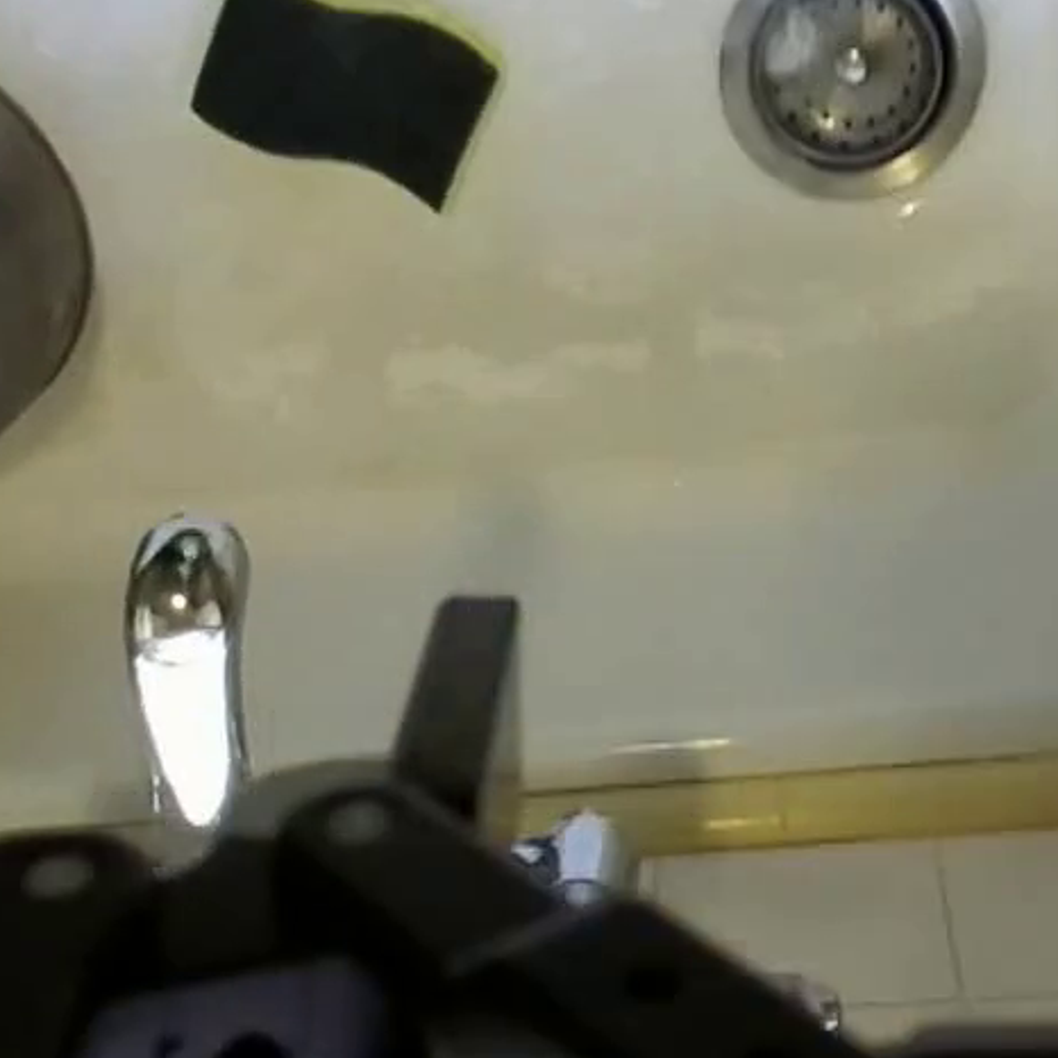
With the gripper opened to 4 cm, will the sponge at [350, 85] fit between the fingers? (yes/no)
no
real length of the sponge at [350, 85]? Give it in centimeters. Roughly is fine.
12 cm
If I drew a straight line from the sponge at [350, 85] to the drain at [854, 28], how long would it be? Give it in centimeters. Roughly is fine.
21 cm
